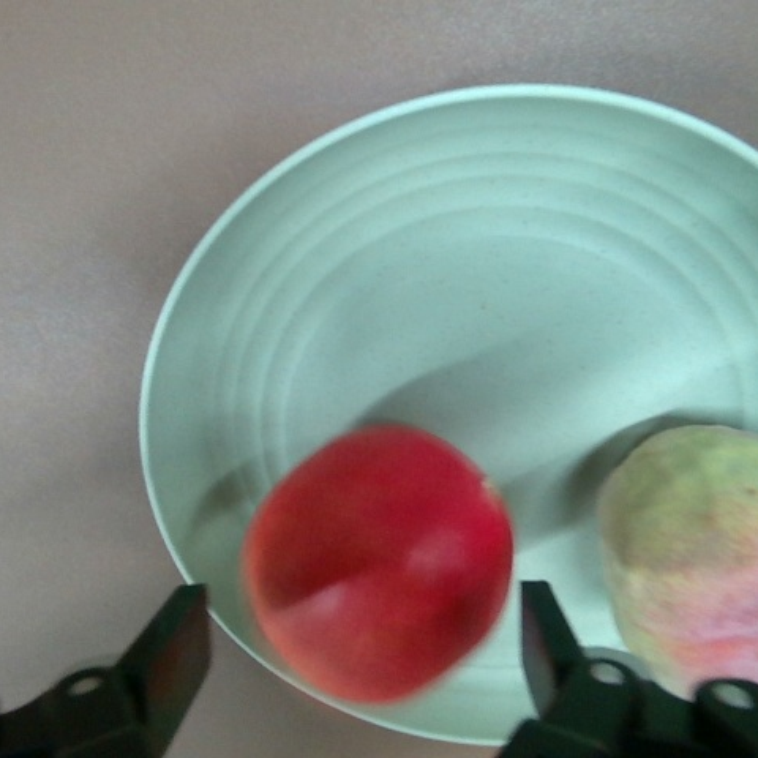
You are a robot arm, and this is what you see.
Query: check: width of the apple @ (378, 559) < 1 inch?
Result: No.
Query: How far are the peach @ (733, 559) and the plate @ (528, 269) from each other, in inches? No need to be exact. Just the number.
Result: 4
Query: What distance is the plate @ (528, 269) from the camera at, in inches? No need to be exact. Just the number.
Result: 7
